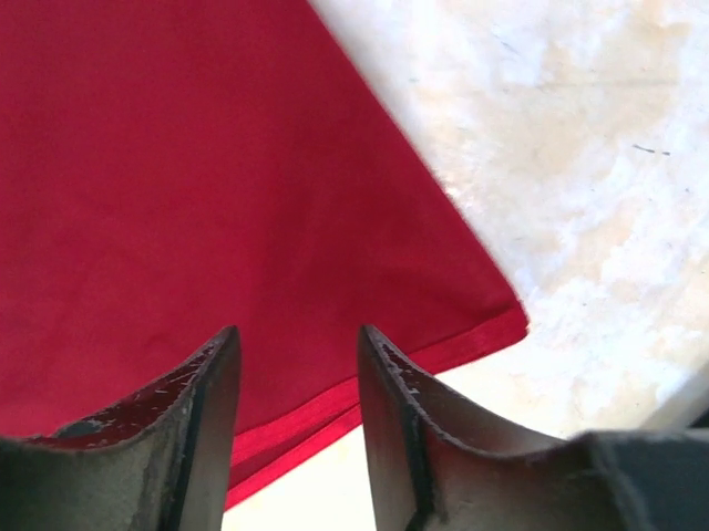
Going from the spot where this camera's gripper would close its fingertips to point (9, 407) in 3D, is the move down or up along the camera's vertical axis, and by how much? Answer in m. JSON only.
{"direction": "down", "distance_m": 0.039}

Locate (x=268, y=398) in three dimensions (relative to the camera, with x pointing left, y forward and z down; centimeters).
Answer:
(3.5, 19.3, 5.5)

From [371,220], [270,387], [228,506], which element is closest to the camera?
[371,220]

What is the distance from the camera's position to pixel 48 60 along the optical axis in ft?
0.48

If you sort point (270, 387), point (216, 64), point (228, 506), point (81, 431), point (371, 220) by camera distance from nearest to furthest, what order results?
point (81, 431), point (216, 64), point (371, 220), point (270, 387), point (228, 506)

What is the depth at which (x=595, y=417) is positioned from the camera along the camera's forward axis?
0.668ft

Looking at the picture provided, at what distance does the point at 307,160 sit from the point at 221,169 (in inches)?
1.17

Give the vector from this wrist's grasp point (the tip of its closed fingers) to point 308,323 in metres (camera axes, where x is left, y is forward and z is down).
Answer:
(0.000, 0.035, 0.001)

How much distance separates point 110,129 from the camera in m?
0.15

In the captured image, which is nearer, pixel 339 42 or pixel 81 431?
pixel 81 431

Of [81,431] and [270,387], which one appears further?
[270,387]

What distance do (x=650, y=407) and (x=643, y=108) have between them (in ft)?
0.39

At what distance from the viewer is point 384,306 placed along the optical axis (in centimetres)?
18.2

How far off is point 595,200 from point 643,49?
0.157 ft

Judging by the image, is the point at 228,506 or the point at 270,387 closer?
the point at 270,387

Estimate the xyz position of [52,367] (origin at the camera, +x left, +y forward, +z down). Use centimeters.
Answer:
(12.4, 18.4, 4.2)

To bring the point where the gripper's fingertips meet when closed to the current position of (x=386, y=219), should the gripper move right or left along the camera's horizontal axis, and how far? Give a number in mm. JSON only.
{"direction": "right", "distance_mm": 28}

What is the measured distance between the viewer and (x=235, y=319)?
0.18 m

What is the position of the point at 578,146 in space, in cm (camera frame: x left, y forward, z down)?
(-7.4, 16.5, -3.9)

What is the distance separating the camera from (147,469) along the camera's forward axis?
0.190 feet

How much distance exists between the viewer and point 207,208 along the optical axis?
165 millimetres

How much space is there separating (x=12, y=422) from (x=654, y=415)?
0.27m

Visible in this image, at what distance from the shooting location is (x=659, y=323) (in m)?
0.19

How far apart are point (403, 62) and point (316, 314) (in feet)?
0.30

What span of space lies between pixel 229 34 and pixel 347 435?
0.16 metres

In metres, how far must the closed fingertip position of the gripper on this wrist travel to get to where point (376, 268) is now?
0.04

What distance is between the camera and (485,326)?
0.19 meters
